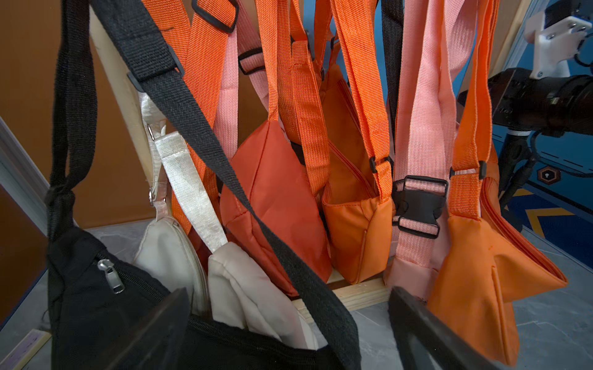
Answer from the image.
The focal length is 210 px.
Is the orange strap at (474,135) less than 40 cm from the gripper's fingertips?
Yes
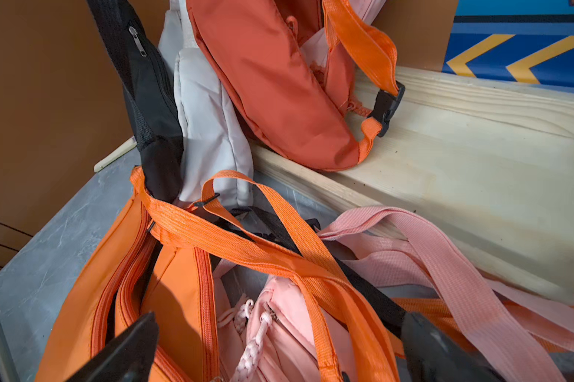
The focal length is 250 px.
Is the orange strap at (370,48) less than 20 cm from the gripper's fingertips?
No
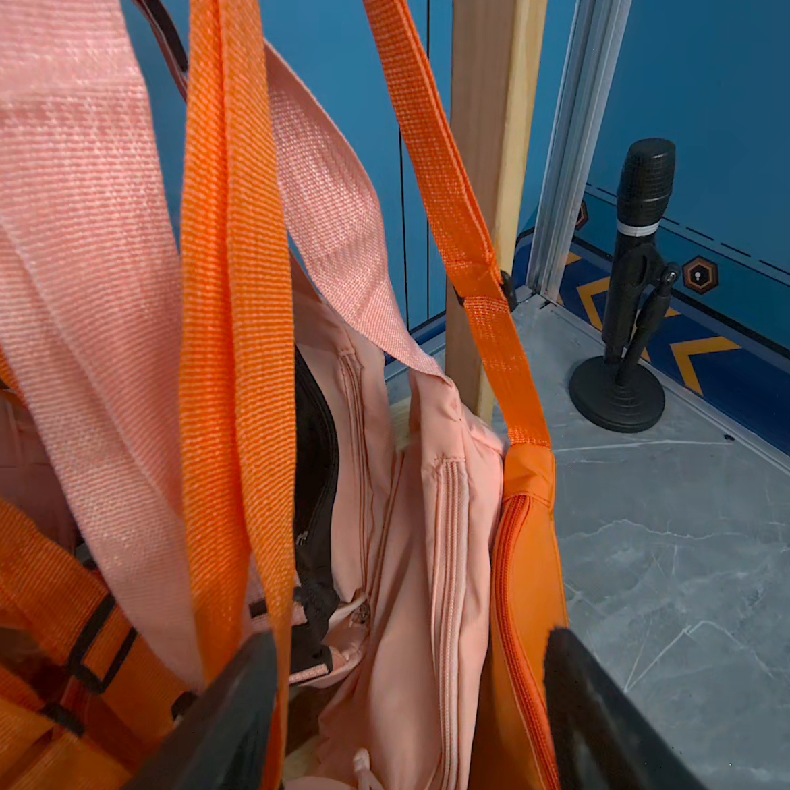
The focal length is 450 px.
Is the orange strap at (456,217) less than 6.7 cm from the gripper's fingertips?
No
